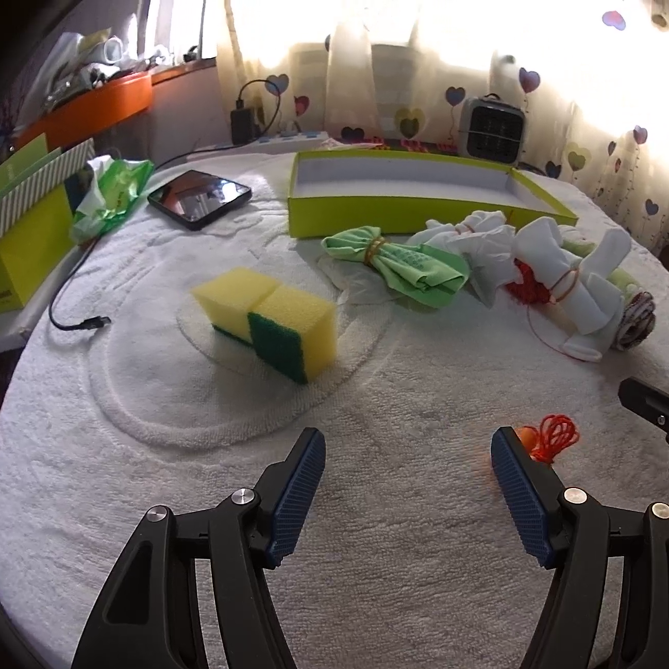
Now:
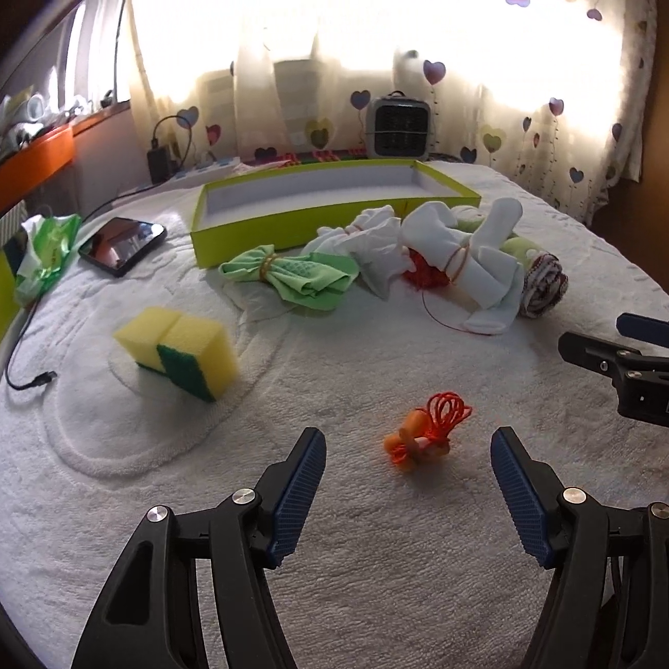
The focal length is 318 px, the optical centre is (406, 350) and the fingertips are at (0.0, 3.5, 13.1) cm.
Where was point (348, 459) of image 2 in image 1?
[450, 467]
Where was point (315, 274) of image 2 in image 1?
[429, 268]
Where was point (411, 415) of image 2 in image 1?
[519, 431]
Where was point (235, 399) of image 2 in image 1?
[330, 385]
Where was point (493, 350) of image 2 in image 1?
[586, 377]
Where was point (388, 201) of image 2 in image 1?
[491, 205]
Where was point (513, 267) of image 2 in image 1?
[616, 299]
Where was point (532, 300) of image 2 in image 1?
[625, 333]
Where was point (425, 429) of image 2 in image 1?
[532, 448]
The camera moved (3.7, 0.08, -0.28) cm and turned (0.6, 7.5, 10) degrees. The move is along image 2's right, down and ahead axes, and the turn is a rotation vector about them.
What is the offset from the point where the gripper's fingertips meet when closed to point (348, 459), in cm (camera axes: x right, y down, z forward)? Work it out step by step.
Match in image 1: (450, 467)
Lens distortion: too large to triangulate
Depth by eye ≈ 13.6 cm
Right of the camera ≈ -2.6 cm
Down from the camera ≈ 4.9 cm
From the fingertips = (right, down, depth) - fingertips = (-2.6, 4.9, 13.6) - (0.0, 3.5, 13.1) = (-2.6, 1.4, 0.5) cm
Between the fingers? maybe
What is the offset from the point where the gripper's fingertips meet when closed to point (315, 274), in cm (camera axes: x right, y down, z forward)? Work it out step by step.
Match in image 1: (429, 268)
Lens distortion: too large to triangulate
Depth by eye ≈ 18.6 cm
Right of the camera ≈ -5.6 cm
Down from the camera ≈ -4.7 cm
From the fingertips = (right, down, depth) - fingertips = (-5.6, -4.7, 18.6) - (0.0, 3.5, 13.1) = (-5.6, -8.2, 5.5) cm
Between the fingers? no
